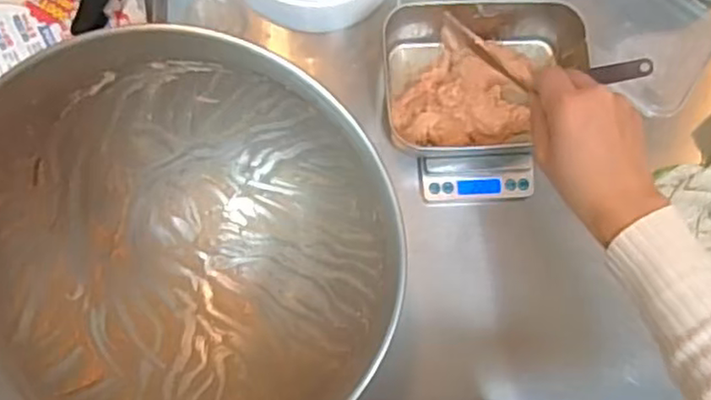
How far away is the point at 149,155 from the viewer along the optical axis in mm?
552

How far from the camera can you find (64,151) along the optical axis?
0.50 metres

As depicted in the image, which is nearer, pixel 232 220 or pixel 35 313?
pixel 35 313

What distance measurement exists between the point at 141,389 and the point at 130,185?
164 mm

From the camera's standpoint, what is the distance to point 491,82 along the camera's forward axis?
597 mm

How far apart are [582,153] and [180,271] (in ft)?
1.14

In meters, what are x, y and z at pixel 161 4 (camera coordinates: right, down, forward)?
(-0.177, -0.178, 0.653)

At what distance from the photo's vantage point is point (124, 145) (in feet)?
1.76

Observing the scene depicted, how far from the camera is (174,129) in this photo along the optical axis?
550 mm

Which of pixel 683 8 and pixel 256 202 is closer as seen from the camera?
pixel 256 202

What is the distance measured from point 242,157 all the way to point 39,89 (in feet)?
0.65

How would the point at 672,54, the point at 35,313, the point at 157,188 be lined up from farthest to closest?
the point at 672,54 → the point at 157,188 → the point at 35,313

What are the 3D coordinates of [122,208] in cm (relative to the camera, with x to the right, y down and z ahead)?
(-18.7, 1.0, 55.6)

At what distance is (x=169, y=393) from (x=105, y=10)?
35.0cm

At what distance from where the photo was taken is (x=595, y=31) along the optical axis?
26.07 inches

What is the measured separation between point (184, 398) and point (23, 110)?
0.24m

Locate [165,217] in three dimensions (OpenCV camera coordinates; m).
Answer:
(-0.158, 0.017, 0.574)

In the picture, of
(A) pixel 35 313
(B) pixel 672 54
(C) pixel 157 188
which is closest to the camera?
(A) pixel 35 313

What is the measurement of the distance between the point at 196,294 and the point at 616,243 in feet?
1.15

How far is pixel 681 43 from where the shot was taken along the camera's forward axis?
2.163 ft

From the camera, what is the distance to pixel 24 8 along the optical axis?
25.57 inches

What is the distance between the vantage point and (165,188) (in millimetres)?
569
